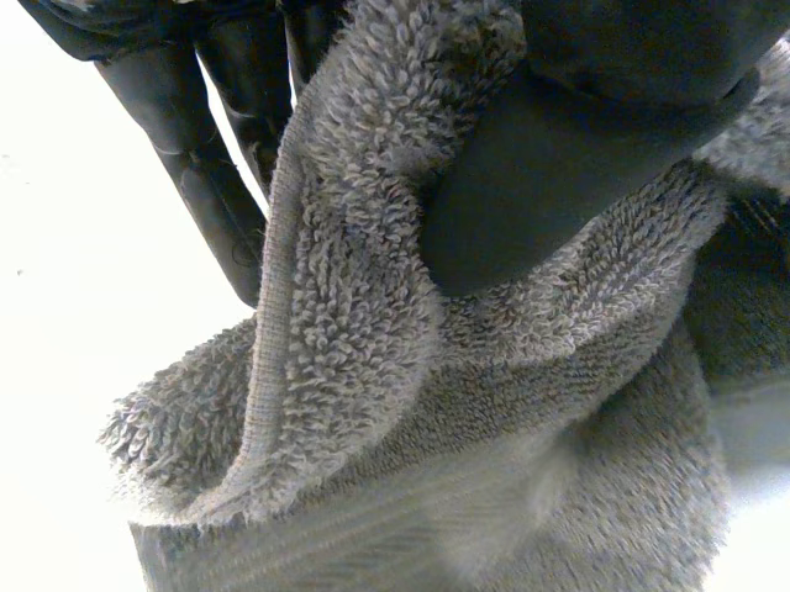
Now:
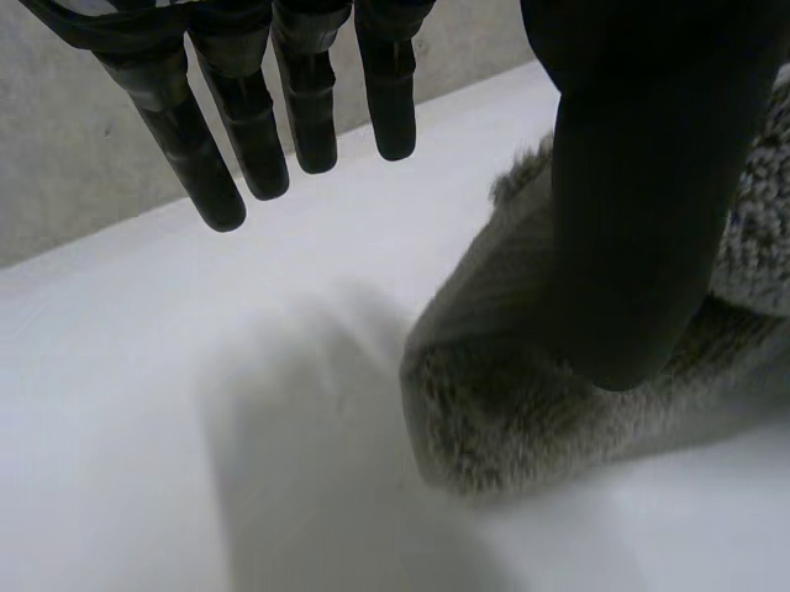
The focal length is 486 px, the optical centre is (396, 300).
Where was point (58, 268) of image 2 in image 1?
out of view
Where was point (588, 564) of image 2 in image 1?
out of view
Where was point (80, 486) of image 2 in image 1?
out of view
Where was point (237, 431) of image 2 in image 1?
out of view
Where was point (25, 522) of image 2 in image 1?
out of view
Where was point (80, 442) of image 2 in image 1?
out of view
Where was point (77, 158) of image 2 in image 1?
out of view
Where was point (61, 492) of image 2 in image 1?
out of view
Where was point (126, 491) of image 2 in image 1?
out of view
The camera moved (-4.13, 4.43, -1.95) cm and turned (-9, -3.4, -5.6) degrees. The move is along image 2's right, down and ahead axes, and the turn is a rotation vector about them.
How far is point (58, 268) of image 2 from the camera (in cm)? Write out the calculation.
Match in image 1: out of view, so can't triangulate
Estimated depth ≈ 52.4 cm
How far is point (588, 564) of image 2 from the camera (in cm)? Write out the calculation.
Match in image 1: out of view, so can't triangulate
Estimated depth ≈ 21.5 cm
